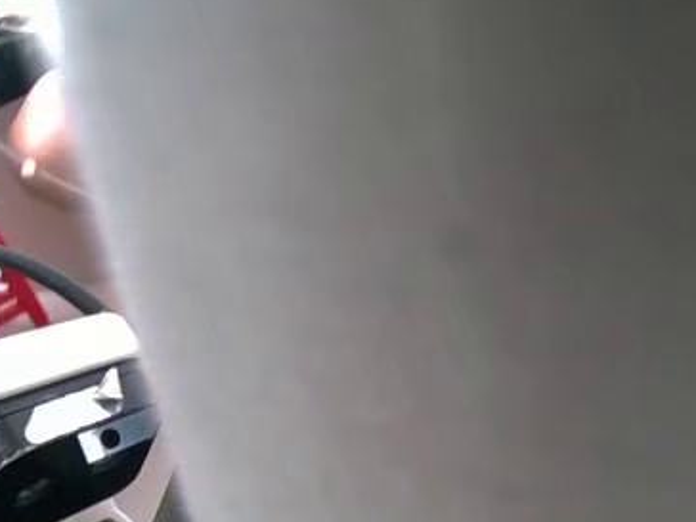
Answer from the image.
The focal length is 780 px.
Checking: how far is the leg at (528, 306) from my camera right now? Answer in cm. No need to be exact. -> 5
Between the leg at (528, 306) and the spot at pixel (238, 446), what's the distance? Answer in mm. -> 25
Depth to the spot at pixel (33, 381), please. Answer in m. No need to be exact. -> 0.16
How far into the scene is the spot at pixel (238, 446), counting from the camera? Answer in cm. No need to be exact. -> 6
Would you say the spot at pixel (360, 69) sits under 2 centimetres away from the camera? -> no
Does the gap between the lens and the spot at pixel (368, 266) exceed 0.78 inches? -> yes
